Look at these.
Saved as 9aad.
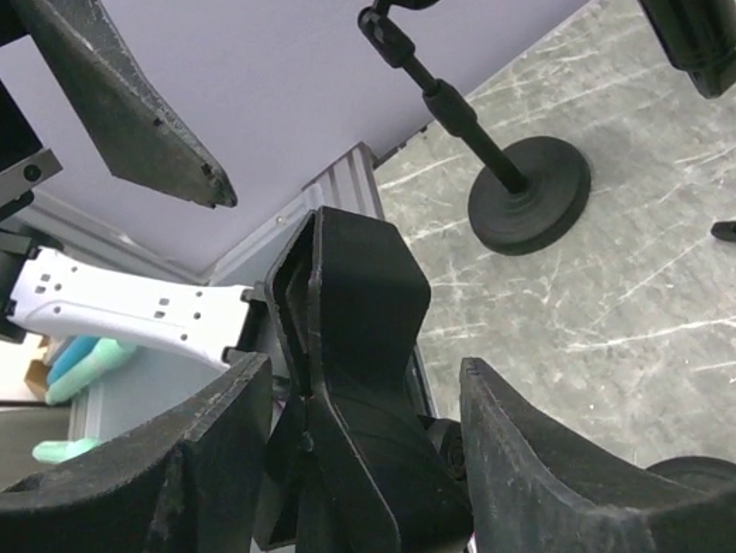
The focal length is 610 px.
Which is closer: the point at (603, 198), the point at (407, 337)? point at (407, 337)
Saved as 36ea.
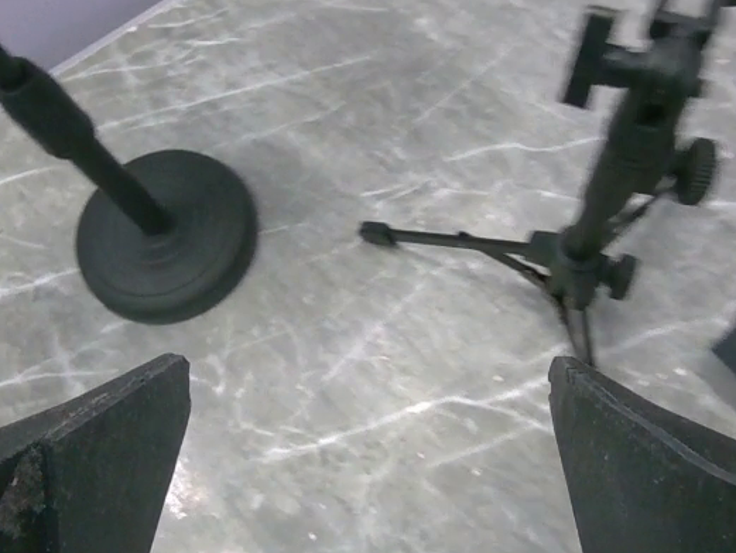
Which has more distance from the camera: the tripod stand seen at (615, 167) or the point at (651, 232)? point at (651, 232)
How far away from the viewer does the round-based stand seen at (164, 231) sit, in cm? 36.0
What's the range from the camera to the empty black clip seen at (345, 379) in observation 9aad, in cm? 13.1
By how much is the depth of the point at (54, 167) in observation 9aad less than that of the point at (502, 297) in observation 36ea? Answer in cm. 11.5
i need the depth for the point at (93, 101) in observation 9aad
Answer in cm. 19.4
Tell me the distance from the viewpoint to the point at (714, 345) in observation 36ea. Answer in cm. 28.6
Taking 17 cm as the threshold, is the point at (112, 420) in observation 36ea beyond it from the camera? no
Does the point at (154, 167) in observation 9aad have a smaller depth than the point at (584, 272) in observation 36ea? yes
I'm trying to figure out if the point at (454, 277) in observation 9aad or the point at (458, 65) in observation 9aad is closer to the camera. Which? point at (454, 277) in observation 9aad
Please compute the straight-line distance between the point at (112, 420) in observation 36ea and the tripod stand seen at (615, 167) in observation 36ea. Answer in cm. 16.6
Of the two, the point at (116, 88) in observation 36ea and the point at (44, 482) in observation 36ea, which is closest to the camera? point at (44, 482) in observation 36ea
